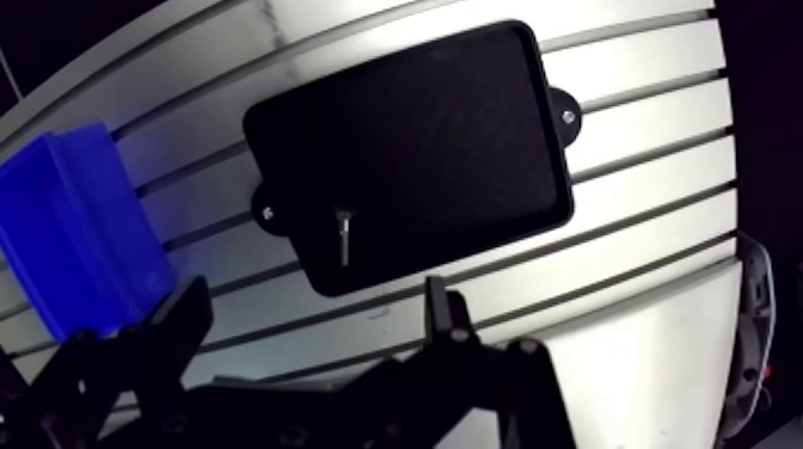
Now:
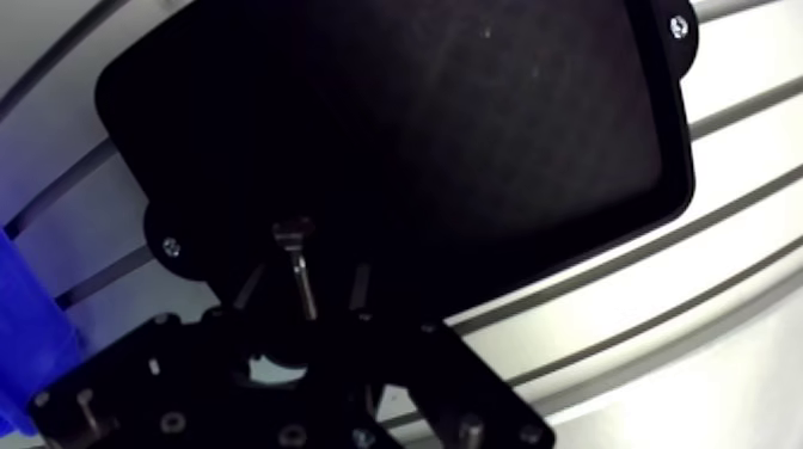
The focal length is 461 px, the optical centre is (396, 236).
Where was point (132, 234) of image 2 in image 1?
[238, 204]
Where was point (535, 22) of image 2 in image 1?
[486, 111]
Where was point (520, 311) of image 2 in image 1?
[468, 277]
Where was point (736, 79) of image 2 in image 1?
[612, 145]
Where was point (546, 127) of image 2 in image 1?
[487, 168]
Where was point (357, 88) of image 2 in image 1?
[389, 138]
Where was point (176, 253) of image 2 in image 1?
[270, 217]
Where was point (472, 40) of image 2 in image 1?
[451, 119]
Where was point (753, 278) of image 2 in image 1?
[635, 278]
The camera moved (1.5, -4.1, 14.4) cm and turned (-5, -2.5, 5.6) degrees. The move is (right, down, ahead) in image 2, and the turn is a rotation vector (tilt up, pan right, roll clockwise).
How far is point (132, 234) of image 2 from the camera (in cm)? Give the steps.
In image 1: (238, 204)
Lens distortion: too large to triangulate
Depth by eye ~ 18.4 cm
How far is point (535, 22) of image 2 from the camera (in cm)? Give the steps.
In image 1: (486, 111)
Lens distortion: too large to triangulate
Depth by eye ~ 14.4 cm
